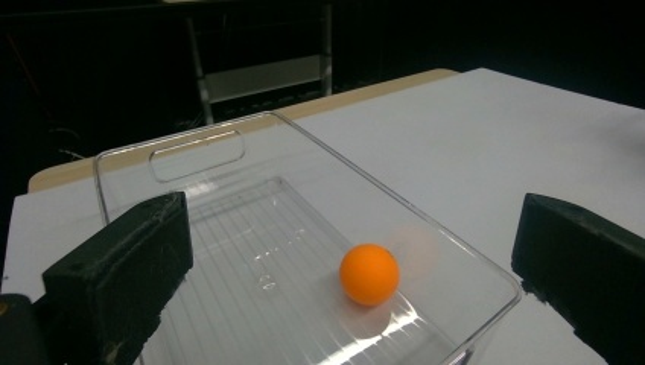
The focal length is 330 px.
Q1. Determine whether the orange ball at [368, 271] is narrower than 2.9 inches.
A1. yes

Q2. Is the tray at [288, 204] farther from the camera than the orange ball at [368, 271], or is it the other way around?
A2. tray

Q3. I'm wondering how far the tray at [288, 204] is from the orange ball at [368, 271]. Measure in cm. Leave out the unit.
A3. 13.9

